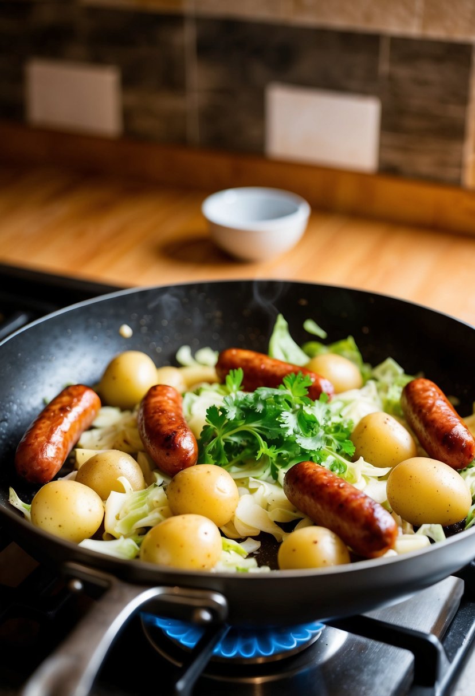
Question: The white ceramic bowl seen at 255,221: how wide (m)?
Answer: 0.085

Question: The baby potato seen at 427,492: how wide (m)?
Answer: 0.047

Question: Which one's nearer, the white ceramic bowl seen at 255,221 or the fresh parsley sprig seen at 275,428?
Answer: fresh parsley sprig

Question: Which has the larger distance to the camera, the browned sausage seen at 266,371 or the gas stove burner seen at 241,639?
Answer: browned sausage

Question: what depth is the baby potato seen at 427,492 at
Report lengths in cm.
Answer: 66.3

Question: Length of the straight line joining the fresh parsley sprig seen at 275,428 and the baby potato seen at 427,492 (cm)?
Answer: 9.5

